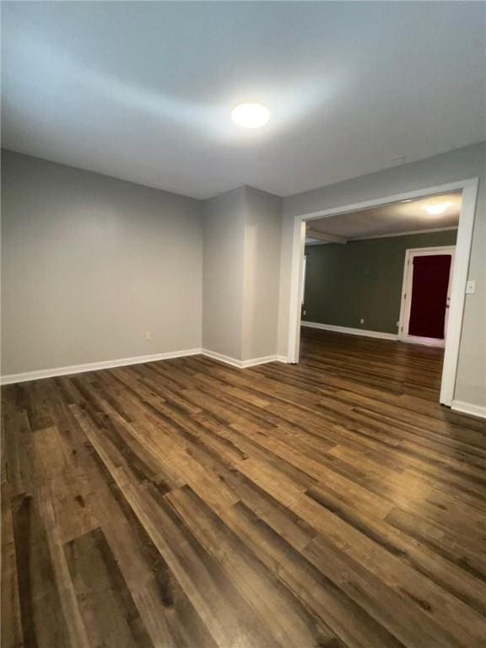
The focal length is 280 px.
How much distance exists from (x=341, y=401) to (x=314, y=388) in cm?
41

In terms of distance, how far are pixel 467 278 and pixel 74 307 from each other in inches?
174

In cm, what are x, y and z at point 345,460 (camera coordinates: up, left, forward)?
(-97, -73, 199)

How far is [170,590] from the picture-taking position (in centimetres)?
110

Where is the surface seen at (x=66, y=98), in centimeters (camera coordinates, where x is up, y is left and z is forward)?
(172, 135, 214)

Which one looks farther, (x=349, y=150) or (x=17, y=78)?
(x=349, y=150)

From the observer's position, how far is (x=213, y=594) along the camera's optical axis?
3.60 ft

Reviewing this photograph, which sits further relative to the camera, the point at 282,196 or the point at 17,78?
the point at 282,196

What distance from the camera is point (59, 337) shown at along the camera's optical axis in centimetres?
351

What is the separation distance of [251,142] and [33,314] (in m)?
3.09

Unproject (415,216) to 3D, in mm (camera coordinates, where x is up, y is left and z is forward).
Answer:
(1955, -3135, 5105)

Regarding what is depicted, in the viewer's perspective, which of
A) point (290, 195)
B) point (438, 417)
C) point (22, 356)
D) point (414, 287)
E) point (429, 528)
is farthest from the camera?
point (414, 287)

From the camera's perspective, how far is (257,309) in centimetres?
420

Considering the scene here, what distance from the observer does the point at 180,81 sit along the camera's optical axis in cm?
194

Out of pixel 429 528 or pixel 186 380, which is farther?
pixel 186 380

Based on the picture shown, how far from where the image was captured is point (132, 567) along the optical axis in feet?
3.90

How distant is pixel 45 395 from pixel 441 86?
4.27m

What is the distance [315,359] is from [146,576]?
4.03 metres

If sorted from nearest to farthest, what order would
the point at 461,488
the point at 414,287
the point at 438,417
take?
the point at 461,488
the point at 438,417
the point at 414,287

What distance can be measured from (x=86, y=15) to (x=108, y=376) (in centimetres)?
323

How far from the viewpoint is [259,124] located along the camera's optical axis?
92.6 inches

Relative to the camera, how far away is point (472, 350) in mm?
2756

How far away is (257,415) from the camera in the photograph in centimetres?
264
